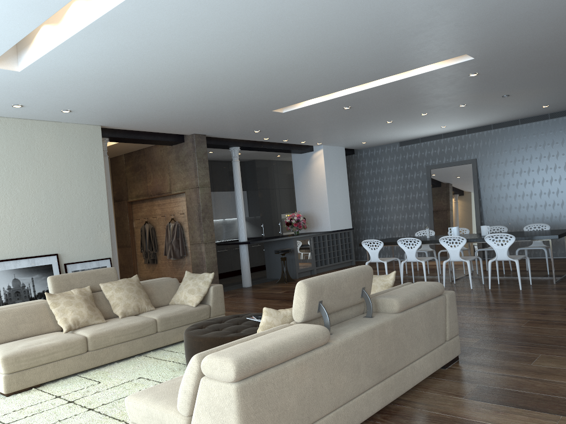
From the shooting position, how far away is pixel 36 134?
6.71 metres

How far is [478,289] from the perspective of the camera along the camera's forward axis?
737cm

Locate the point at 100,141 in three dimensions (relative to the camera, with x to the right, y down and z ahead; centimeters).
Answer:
(-276, -107, 742)

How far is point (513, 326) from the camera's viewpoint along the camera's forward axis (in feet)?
16.7

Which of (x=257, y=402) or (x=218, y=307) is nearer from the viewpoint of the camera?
(x=257, y=402)

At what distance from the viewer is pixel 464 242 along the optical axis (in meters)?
7.50

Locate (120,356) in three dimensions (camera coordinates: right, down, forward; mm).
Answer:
(-1658, 1477, 5010)

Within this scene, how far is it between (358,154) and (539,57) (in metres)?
7.30

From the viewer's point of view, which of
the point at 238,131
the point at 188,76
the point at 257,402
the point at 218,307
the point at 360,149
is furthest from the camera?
the point at 360,149

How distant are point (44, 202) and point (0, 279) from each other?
1157 mm

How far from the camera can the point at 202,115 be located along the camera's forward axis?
24.2 ft

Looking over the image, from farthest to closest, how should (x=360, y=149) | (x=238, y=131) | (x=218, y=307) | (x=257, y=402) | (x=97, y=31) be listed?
(x=360, y=149), (x=238, y=131), (x=218, y=307), (x=97, y=31), (x=257, y=402)

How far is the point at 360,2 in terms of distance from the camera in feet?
12.9

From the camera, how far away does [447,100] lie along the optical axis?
26.0 ft

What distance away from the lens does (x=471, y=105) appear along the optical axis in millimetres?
8557

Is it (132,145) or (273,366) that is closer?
(273,366)

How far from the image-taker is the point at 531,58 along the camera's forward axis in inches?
235

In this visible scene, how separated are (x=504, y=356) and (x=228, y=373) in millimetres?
2857

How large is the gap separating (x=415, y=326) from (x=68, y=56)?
3.82 meters

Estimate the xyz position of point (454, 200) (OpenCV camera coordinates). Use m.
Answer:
(4.00, -0.26, 11.41)

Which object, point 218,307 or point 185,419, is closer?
point 185,419

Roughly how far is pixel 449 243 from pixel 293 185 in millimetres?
6632

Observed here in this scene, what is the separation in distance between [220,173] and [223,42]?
834cm
